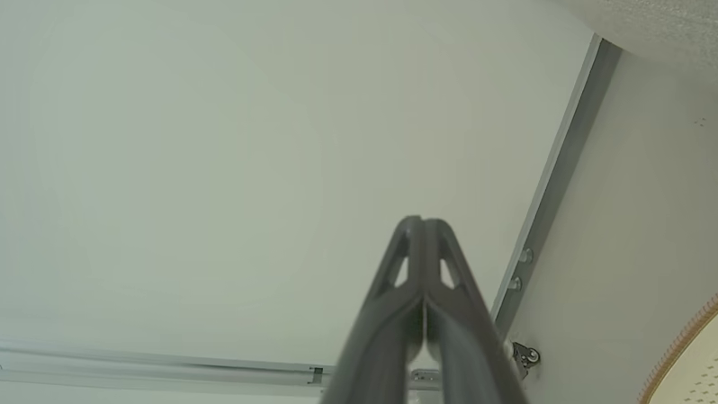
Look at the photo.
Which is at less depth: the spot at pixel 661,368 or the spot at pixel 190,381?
spot at pixel 661,368
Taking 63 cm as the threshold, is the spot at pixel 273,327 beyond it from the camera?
yep
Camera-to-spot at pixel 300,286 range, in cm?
103.7
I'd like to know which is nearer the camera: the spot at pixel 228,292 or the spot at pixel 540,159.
spot at pixel 540,159
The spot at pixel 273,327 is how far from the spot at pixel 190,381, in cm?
21.1
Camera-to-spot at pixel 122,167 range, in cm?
89.7
